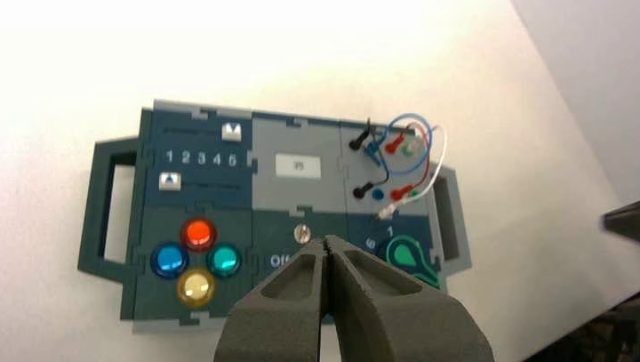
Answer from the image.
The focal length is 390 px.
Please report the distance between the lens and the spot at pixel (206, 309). 33.7 cm
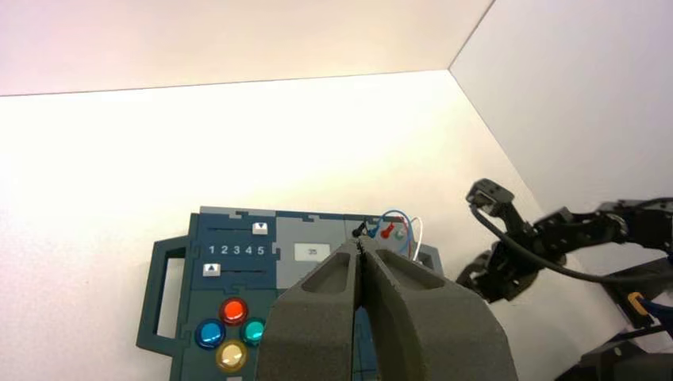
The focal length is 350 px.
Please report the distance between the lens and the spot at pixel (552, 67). 69.6 cm
